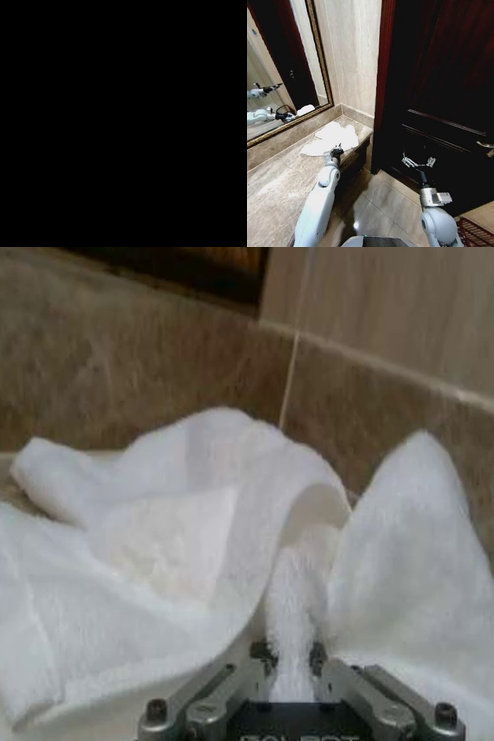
Operator: Find the real distance, not the image one, between the point at (475, 466) and the point at (485, 326). Use centimetres.
Robot: 10.1 cm.
Operator: For this image, is the point at (485, 326) less than 90 cm away from the camera? Yes or no?
Robot: Yes.
Operator: Guess how far the point at (475, 466) is from the lens. Use centimetres.
Robot: 39.5 cm.
Operator: the depth at the point at (81, 299)? Use centimetres.
Robot: 34.8 cm.
Operator: Looking from the camera, how much further away is the point at (452, 405) than the point at (449, 570)? Use centimetres.
Robot: 21.0 cm.
Operator: Does the point at (212, 387) or the point at (110, 424) sit farther from the camera?
Robot: The point at (212, 387).
